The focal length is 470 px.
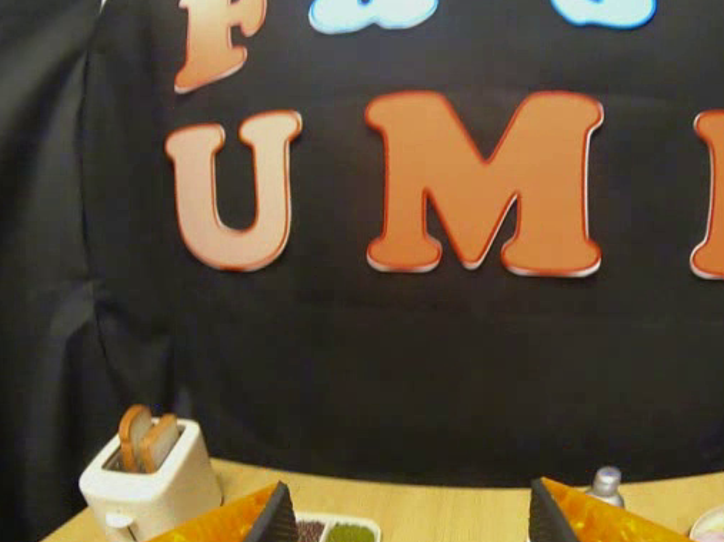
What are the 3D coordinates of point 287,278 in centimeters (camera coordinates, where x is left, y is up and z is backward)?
(13.0, -1.5, -81.2)

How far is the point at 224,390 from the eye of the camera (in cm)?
92.0

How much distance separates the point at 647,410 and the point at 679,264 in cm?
28.0

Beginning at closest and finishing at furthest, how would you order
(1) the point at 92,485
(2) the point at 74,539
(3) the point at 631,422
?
(1) the point at 92,485 < (2) the point at 74,539 < (3) the point at 631,422

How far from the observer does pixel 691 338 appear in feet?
1.95

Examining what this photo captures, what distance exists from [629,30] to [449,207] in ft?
1.50

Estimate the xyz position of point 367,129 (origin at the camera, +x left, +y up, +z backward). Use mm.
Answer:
(-5, 262, -722)

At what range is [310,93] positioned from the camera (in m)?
0.75

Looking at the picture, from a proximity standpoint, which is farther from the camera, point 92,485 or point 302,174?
point 302,174

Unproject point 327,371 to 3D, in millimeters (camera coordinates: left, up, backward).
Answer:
(63, -203, -811)

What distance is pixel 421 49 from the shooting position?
674 mm

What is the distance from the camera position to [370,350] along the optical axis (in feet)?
2.54

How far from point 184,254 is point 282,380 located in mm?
342

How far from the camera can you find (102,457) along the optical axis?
18.79 inches

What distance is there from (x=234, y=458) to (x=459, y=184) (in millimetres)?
815

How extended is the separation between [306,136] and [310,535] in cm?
70.3

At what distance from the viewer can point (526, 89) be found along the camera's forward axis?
63.1 centimetres

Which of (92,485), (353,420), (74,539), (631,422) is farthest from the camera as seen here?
(353,420)

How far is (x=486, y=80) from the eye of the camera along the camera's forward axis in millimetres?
649

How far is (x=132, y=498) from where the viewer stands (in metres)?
0.41

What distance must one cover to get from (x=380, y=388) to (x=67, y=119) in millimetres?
965

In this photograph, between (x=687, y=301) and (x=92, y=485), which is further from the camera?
(x=687, y=301)

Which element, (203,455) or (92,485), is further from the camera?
(203,455)
